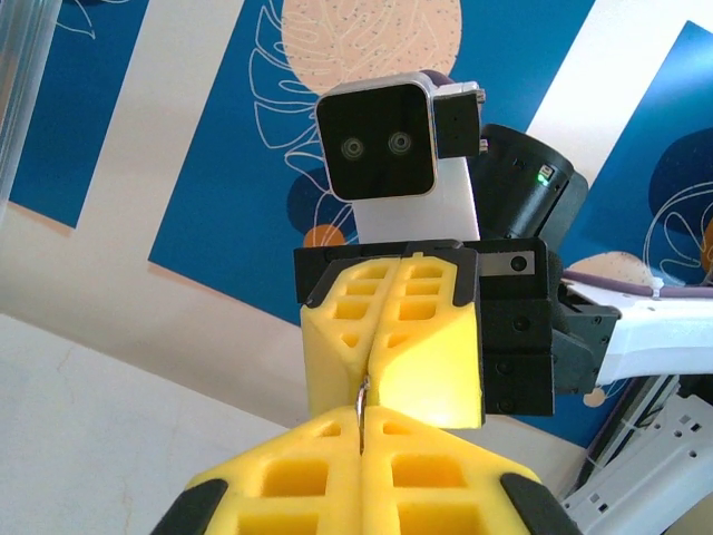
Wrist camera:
Straight-line distance, pixel (461, 175) to pixel (221, 433), in centimetres?
About 52.4 centimetres apart.
From the camera's viewpoint, is pixel (586, 79) closer in than pixel (293, 465)?
No.
If you measured from the camera, how much farther would pixel (534, 186) be than pixel (418, 183), in centimetres?
Around 6.1 centimetres deeper.
Check which of pixel (461, 175) and pixel (31, 176) is farther from the camera.
I think pixel (31, 176).
Find the distance between pixel (221, 433) and the camera. Measure in centimetres.
It's roughly 57.2 centimetres from the lens.
